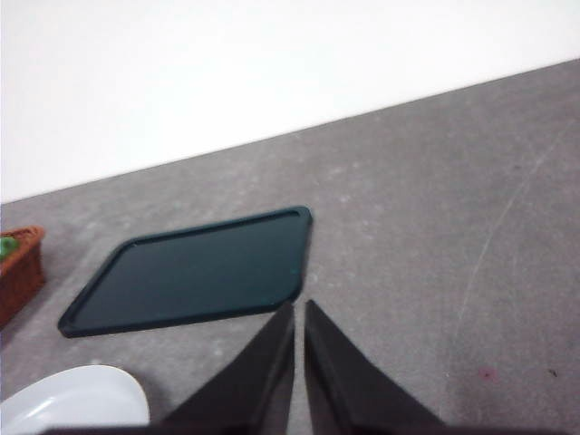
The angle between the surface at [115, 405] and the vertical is 78°.
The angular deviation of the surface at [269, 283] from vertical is 89°.
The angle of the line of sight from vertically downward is 60°.
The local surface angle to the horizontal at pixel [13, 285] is 73°.
